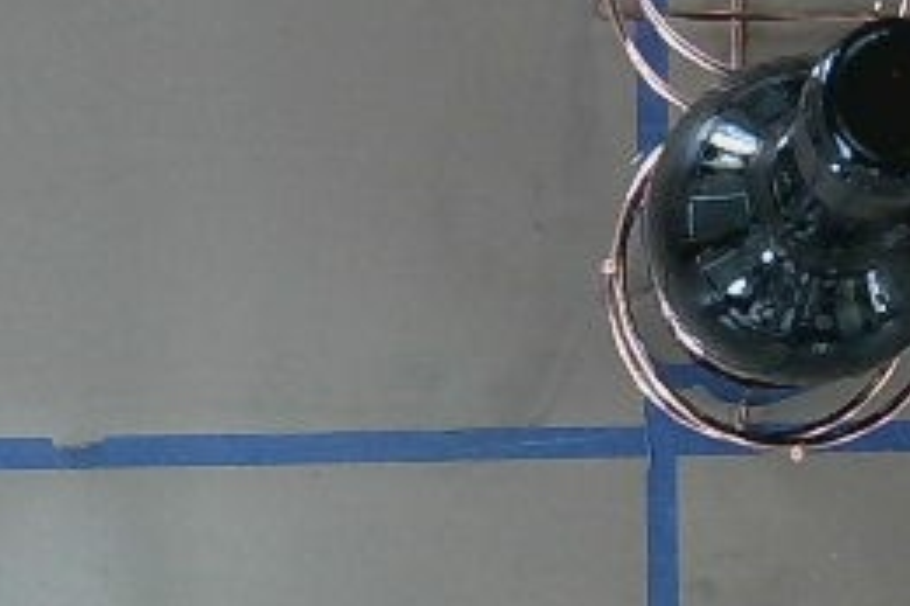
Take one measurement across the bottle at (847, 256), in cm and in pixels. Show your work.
Physical size ≈ 6.8 cm
Opposite edges: (771, 65), (890, 361)
Size in the image = √((890 - 771)² + (361 - 65)²) = 319 px
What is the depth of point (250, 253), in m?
0.504
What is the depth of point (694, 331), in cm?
35.8
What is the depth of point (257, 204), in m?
0.504
